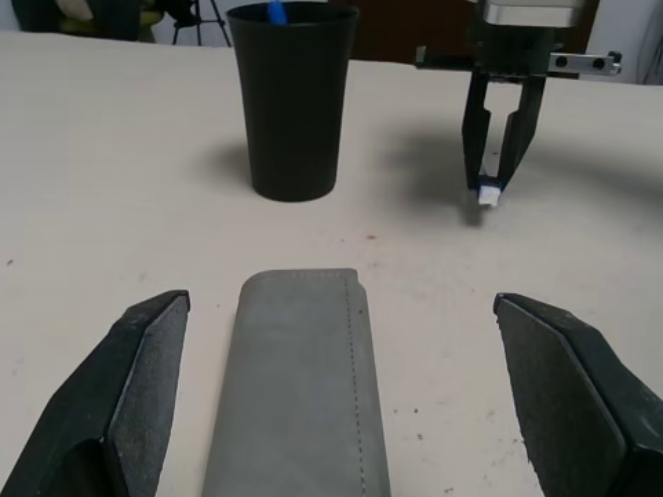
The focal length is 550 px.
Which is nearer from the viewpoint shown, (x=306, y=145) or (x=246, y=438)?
(x=246, y=438)

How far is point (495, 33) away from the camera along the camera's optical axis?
0.286m

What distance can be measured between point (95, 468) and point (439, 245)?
0.873ft

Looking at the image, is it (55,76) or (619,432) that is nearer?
(619,432)

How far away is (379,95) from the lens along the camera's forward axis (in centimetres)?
56.5

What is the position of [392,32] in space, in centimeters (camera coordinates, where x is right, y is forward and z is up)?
(22.7, 205.4, 81.7)

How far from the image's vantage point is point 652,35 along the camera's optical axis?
72.06 inches

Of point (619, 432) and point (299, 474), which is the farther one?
point (299, 474)

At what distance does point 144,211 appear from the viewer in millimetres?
345

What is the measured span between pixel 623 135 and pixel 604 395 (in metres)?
0.458

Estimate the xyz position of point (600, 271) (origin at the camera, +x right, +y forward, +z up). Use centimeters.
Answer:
(14.4, 30.0, -1.3)

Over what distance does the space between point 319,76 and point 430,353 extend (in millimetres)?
170

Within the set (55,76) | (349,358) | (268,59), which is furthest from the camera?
(55,76)

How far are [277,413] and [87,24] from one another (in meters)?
1.592

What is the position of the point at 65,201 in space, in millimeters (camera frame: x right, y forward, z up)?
(-180, 353, 32)

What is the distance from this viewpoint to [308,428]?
6.84 inches

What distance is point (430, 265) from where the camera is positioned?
30.3cm

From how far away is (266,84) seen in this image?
31.3 centimetres

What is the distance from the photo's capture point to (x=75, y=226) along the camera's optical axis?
1.071 ft

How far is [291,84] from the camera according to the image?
1.019ft

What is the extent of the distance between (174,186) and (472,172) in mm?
201

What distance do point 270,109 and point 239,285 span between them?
111 millimetres

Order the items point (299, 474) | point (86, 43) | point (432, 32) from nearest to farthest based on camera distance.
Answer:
1. point (299, 474)
2. point (86, 43)
3. point (432, 32)
